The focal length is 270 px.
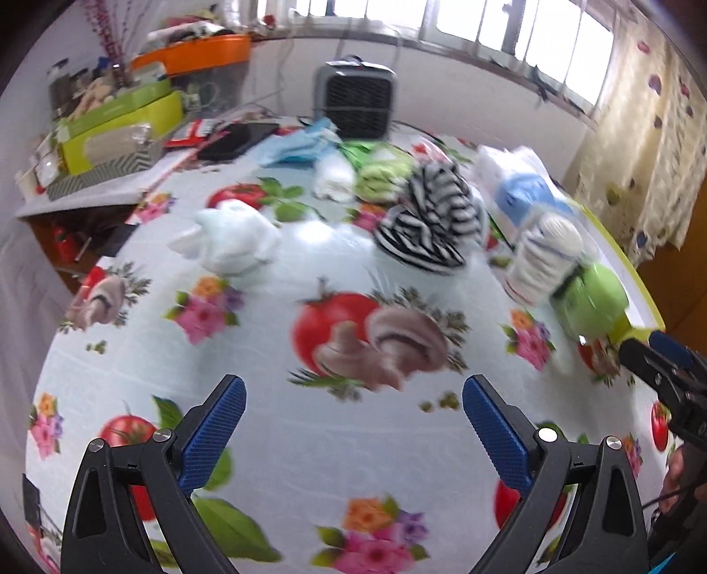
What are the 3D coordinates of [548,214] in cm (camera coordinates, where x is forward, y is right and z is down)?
(20.5, 19.0, -8.3)

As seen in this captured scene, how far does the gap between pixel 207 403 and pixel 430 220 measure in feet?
0.610

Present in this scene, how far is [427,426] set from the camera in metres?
0.136

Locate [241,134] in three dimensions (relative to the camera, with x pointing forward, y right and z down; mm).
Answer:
(357, -179, -269)

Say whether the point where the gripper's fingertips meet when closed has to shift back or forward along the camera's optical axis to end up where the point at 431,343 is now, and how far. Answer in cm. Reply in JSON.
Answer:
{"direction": "forward", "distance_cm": 4.0}

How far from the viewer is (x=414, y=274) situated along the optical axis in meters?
0.206

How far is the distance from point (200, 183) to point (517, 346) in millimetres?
362

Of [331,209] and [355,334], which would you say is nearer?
[355,334]

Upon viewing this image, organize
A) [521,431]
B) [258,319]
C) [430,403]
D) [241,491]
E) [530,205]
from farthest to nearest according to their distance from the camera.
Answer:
1. [530,205]
2. [258,319]
3. [430,403]
4. [241,491]
5. [521,431]

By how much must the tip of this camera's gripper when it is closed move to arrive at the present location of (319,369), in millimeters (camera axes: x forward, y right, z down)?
(21, -18, 5)

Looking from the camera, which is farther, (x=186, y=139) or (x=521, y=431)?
(x=186, y=139)

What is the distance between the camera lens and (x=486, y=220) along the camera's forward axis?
21.5 centimetres

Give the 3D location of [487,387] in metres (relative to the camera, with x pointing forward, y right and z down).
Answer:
(0.094, 0.053, 0.035)

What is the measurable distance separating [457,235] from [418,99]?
0.577 m

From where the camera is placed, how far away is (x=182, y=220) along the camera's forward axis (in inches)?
8.73

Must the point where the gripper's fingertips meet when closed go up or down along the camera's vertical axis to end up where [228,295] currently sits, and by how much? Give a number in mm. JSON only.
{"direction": "up", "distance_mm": 38}

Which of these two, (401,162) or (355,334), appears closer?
(355,334)

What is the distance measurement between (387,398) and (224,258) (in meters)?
0.129

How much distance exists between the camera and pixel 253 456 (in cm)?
11.6

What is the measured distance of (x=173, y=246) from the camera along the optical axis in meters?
0.157

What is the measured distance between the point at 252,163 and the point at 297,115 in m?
0.433

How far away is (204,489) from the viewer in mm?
100

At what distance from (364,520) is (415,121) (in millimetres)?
762

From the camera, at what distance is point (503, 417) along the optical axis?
2.97 inches

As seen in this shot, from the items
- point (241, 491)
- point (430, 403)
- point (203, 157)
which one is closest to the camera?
point (241, 491)

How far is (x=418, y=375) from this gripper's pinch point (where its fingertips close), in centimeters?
4.8

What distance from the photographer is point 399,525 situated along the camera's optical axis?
100mm
